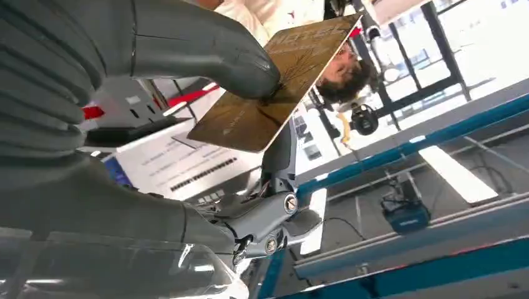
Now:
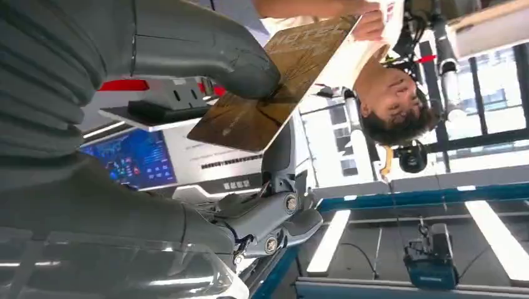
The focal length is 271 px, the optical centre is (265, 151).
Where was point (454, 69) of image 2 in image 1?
[378, 34]
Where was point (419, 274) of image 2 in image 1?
[398, 221]
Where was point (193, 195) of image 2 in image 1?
hidden
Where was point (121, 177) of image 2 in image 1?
hidden
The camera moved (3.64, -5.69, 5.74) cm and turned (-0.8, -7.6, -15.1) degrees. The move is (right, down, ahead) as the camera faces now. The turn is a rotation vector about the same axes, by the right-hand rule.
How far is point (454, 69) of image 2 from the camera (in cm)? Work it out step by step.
Same point in image 1: (378, 34)
Lens distortion: small
Corrected for the turn = (378, 34) rotated by (0.8, 7.6, 15.1) degrees = (454, 62)
Shift in y = 62 - 69 = -7 px, too small to triangulate
Depth by eye ≈ 155.8 cm
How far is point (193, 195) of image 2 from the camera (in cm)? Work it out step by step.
Same point in image 1: hidden, so can't triangulate
Depth by eye ≈ 633.5 cm
